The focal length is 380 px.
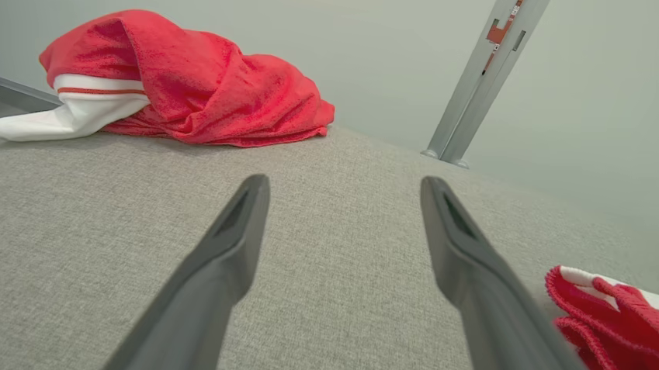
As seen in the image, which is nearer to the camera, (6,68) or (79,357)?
(79,357)

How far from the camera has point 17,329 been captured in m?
0.176

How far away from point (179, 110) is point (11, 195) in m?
0.122

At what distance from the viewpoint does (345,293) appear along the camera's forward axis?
0.234m

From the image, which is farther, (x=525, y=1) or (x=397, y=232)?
(x=525, y=1)

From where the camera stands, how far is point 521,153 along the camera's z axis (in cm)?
72.7

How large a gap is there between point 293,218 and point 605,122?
66.9 cm

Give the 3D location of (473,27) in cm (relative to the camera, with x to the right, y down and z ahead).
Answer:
(24.3, -26.7, 62.6)

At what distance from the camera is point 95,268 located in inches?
8.22

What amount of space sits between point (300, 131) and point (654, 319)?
296 mm

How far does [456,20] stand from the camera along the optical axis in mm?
624

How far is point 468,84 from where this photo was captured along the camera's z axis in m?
0.677

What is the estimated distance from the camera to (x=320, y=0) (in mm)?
643

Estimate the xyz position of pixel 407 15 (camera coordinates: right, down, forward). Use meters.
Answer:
(0.133, -0.290, 0.632)

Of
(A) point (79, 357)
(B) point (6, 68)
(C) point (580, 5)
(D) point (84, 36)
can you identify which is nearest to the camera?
(A) point (79, 357)

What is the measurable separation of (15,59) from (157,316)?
3.363 feet

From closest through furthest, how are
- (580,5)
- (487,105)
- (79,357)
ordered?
(79,357) < (580,5) < (487,105)

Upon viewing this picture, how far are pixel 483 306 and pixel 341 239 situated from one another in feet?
0.663

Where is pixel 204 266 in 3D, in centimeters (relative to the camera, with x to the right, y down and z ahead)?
(-2.5, 1.6, 7.7)

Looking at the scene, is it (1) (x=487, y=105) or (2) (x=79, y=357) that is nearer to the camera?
(2) (x=79, y=357)

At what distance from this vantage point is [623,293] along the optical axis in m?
0.209

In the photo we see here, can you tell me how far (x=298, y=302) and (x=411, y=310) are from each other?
0.071 m

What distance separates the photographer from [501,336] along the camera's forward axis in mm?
65
